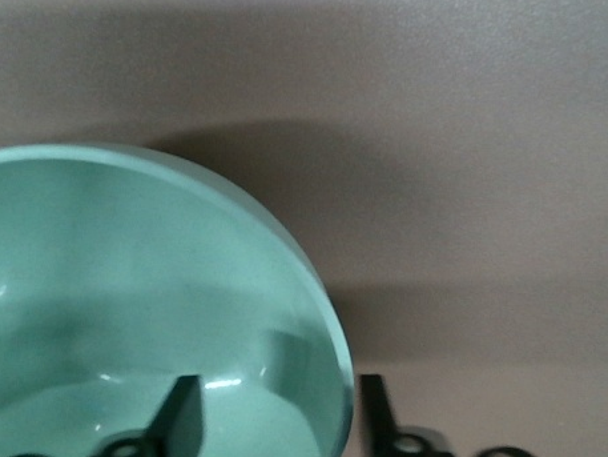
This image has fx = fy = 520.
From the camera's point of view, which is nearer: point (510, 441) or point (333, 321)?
In the comparison between point (510, 441) and point (333, 321), the closer to the camera is point (333, 321).
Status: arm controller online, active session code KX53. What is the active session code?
The active session code is KX53.
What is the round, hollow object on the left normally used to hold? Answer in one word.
Food
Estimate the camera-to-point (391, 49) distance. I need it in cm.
Point (391, 49) appears at a camera distance of 15.1 centimeters.
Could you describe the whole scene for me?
A smooth, pale green bowl sits on a plain greyish-brown surface, partly cut off by the left and bottom edges of the view. Two dark gripper fingers reach in from the bottom, with the bowl's rim between them. Soft shadows fall across the surface, and small bright reflections show inside the bowl.
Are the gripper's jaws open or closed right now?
They are open.
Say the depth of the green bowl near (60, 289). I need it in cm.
From the viewpoint of this photo, the green bowl near (60, 289) is 18.4 centimeters away.
